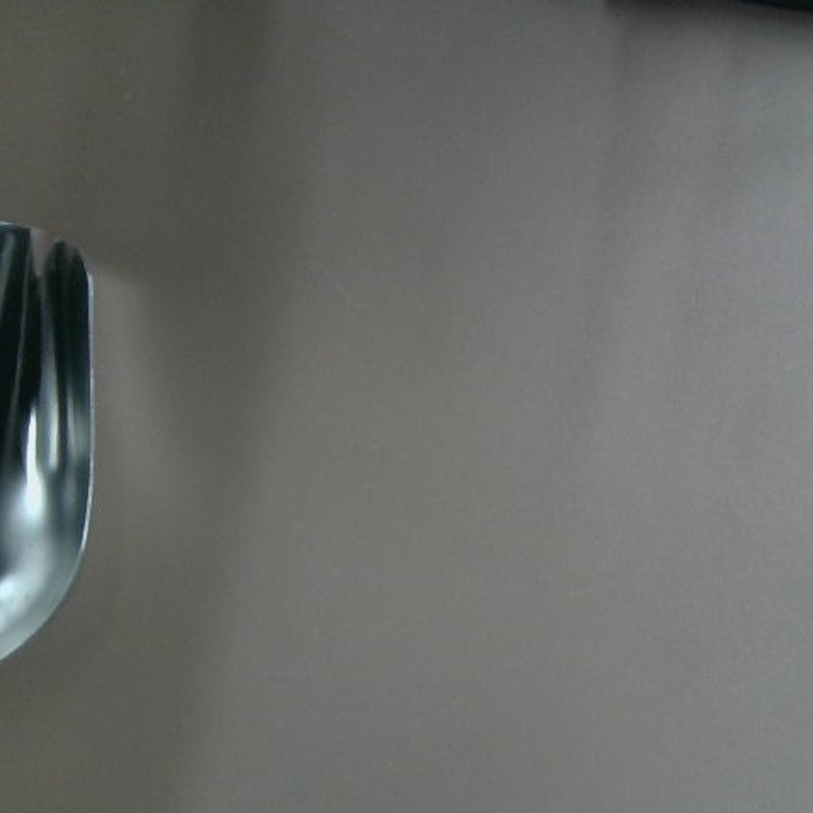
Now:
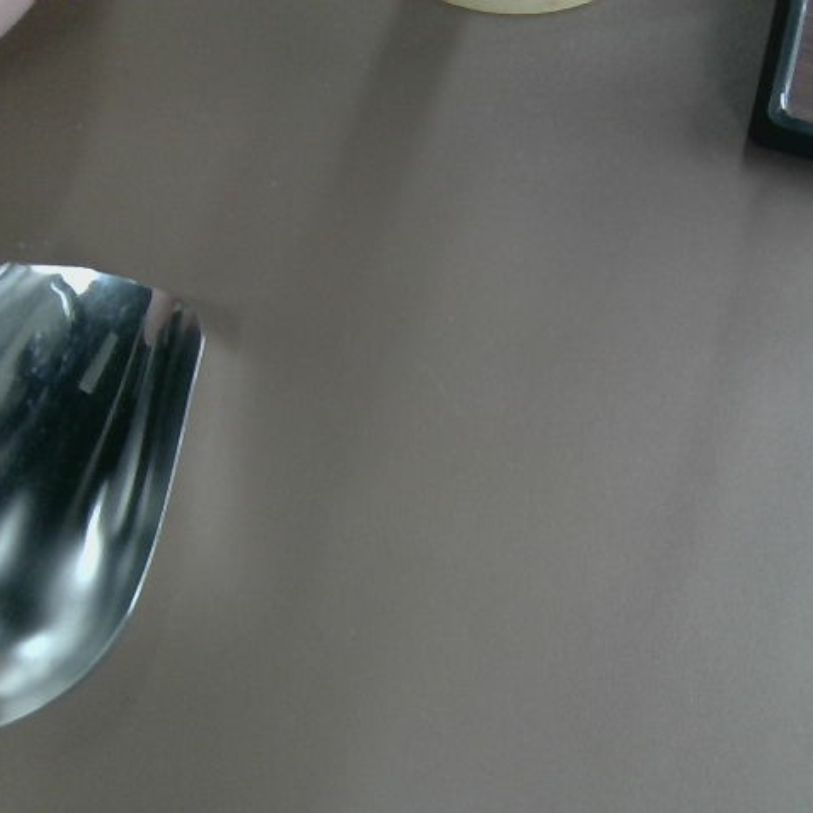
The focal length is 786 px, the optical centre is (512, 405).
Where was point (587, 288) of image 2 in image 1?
[465, 161]
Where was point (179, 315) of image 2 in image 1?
[61, 247]
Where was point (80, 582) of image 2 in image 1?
[32, 522]
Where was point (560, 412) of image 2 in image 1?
[456, 290]
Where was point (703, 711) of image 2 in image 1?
[621, 537]
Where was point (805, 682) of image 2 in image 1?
[708, 499]
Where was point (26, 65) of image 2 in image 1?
out of view
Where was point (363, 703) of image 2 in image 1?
[319, 579]
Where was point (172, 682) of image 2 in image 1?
[142, 590]
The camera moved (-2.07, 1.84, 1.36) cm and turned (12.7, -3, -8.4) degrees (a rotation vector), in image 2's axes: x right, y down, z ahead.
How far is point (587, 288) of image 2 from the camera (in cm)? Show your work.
Same point in image 1: (465, 161)
Lens distortion: small
Corrected for the turn = (465, 161) rotated by (-12.7, 3, 8.4) degrees = (529, 341)
Parallax in x = 529 - 587 = -58 px
Pixels from centre = 529 - 512 = 17 px
Depth = (focal length * move right - pixels from centre * move ahead) / parallax = (786 * (-2.07) - 17 * 1.36) / (-58) = (-1627.02 - 23.12) / (-58) = -1650.14 / (-58) = 28.5 cm
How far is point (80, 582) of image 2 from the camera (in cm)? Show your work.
Same point in image 1: (32, 522)
Lens distortion: small
Corrected for the turn = (32, 522) rotated by (-12.7, 3, 8.4) degrees = (40, 630)
Parallax in y = 630 - 582 = 48 px
Pixels from centre = 630 - 405 = 225 px
Depth = (focal length * move down - pixels from centre * move ahead) / parallax = (786 * 1.84 - 225 * 1.36) / 48 = (1446.24 - 306) / 48 = 1140.24 / 48 = 23.8 cm
